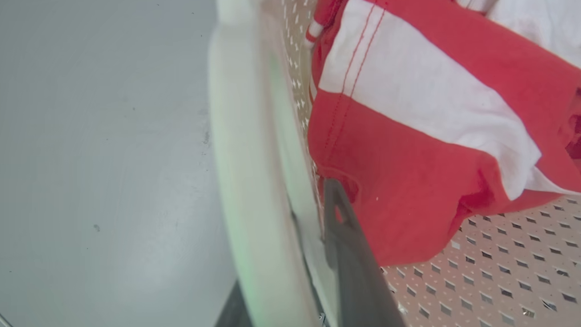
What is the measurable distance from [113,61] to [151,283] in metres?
0.342

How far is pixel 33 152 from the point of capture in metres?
0.479

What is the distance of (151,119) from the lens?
1.558 ft

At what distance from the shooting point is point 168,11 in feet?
1.437

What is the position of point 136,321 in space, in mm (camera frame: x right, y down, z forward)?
(-225, 231, 419)

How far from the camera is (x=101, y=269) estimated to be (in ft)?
1.421

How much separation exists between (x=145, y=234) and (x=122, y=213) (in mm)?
73

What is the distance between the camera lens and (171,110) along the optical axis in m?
0.472

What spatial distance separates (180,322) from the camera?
1.348 feet

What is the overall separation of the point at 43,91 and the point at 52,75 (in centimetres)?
3.1

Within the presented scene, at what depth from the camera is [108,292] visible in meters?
0.426

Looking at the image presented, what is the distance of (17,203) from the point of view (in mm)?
491

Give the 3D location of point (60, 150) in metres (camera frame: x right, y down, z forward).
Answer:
(-0.375, -0.021, 0.482)

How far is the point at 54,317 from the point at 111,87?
0.361 m

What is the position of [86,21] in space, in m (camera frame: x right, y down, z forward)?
(-0.303, -0.211, 0.437)

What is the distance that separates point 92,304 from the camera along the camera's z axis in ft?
1.398

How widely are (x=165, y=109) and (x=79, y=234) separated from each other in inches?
9.76

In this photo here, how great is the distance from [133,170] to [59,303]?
8.89 inches
